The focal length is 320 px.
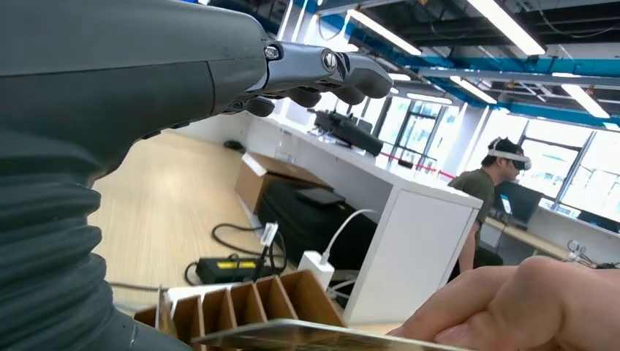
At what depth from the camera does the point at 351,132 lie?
2.283 feet
